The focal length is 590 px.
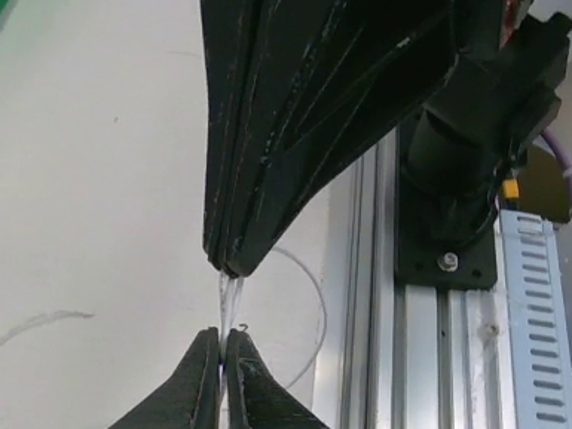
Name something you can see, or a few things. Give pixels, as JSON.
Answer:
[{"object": "hair-thin pale cable strand", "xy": [226, 303]}]

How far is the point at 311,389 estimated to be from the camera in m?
0.369

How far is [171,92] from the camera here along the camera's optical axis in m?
0.501

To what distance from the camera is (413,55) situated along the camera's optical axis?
151mm

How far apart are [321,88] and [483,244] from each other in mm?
331

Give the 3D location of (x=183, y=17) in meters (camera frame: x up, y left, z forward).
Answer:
(0.182, 0.096, 0.555)

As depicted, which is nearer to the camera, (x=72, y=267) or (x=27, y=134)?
(x=72, y=267)

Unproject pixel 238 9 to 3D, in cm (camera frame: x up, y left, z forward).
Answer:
(4.4, 1.1, 13.0)

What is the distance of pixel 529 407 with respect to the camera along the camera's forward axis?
37.6 cm

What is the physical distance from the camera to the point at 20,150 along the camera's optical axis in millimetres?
453

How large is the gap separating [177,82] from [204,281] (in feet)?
0.638

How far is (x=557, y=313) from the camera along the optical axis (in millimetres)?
417

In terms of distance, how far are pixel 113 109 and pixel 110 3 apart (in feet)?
0.441

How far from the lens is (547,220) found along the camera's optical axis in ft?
1.516

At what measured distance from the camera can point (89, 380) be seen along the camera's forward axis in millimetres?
356

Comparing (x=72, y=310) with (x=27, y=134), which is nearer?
(x=72, y=310)

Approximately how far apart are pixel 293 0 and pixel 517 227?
380mm

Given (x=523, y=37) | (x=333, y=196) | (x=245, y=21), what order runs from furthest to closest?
(x=333, y=196) > (x=523, y=37) > (x=245, y=21)
